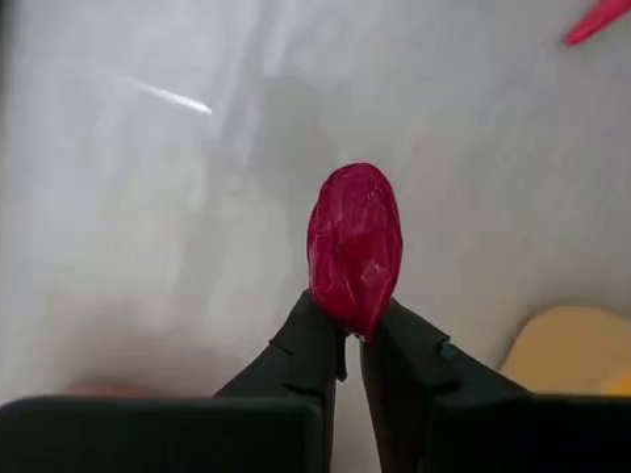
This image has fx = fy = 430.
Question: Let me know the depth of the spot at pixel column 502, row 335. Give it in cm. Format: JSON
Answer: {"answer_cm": 25.6}

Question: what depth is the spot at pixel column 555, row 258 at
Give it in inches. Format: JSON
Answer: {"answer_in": 9.6}

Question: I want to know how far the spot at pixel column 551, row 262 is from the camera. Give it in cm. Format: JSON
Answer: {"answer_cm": 24.3}

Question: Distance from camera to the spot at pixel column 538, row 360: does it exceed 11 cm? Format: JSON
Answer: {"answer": true}

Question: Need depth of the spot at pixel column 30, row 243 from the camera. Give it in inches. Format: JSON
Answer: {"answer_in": 8.8}

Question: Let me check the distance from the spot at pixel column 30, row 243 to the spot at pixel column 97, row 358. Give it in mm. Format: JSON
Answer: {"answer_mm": 75}

